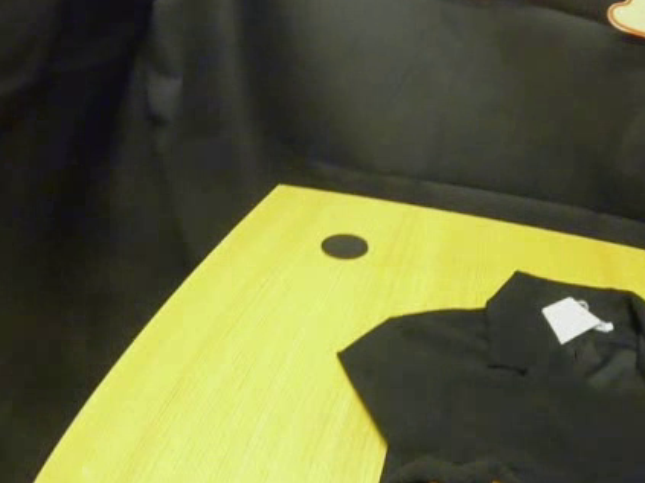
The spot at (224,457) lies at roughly 283 millimeters from the camera.
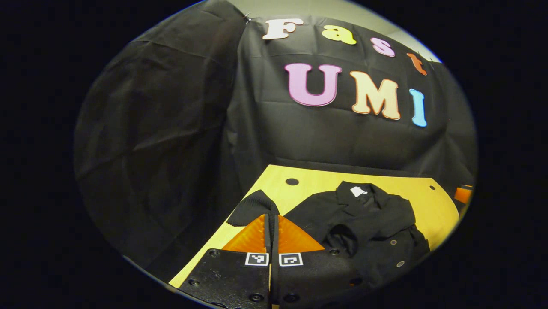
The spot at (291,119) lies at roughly 721 millimeters from the camera.
